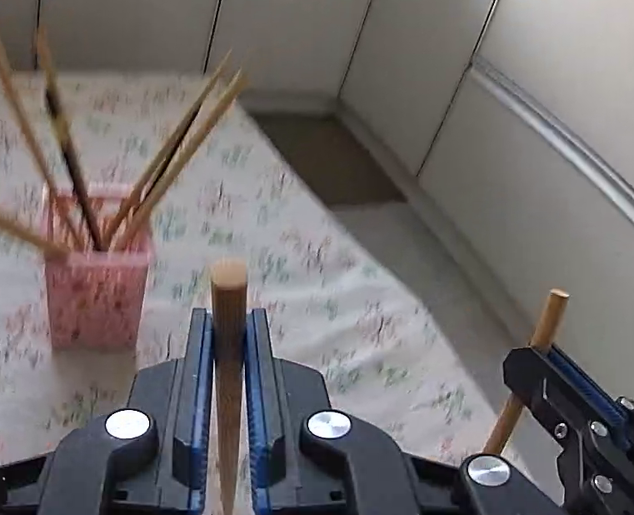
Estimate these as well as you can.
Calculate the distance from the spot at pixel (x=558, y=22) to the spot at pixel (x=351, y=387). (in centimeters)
73.8 cm

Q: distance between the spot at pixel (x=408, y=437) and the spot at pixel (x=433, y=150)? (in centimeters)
82.7 cm

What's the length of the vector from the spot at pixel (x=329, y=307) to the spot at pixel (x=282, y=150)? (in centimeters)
83.3 cm

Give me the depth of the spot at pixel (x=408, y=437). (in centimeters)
39.2 cm

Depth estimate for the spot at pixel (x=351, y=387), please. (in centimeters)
41.4 cm

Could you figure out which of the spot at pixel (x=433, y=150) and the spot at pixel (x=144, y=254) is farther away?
the spot at pixel (x=433, y=150)

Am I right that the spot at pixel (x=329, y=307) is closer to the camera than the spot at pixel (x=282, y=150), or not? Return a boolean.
true

